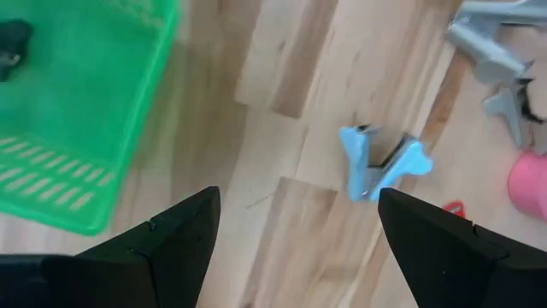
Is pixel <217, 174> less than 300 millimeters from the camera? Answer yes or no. Yes
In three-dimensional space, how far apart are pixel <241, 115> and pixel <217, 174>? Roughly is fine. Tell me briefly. Estimated: 42 millimeters.
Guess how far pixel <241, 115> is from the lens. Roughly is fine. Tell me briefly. Around 180 millimeters.
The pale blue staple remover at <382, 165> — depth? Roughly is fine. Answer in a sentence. Its depth is about 185 millimeters.
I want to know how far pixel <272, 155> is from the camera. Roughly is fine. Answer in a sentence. That's 188 millimeters.
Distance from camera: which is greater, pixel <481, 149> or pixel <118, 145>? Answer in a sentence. Pixel <481, 149> is farther.
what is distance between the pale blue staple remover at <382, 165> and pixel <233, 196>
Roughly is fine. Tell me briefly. Estimated: 103 millimeters.
